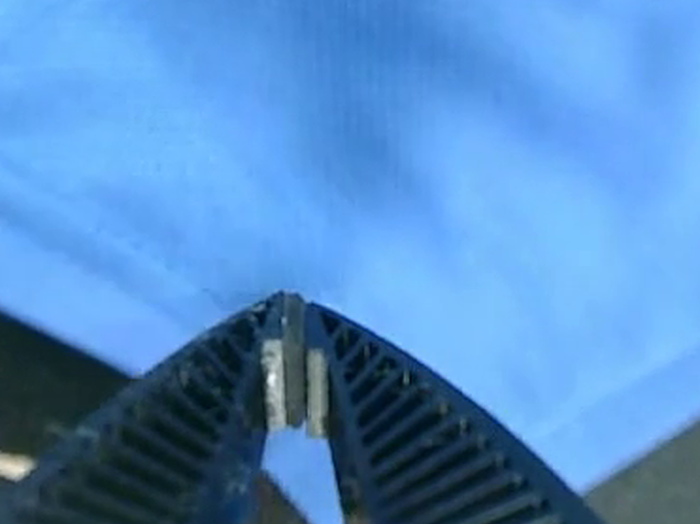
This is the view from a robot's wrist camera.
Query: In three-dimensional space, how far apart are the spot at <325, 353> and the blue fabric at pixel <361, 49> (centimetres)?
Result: About 4.3 cm apart.
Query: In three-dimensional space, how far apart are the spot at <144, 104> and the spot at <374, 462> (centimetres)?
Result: About 6.1 cm apart.
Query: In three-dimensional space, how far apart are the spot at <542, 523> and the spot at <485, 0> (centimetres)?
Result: About 6.7 cm apart.
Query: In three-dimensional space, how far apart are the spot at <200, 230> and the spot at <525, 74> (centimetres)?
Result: About 5.3 cm apart.
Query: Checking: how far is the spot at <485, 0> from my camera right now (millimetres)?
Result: The depth is 114 mm.
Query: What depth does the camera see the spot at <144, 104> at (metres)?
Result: 0.122 m or so.
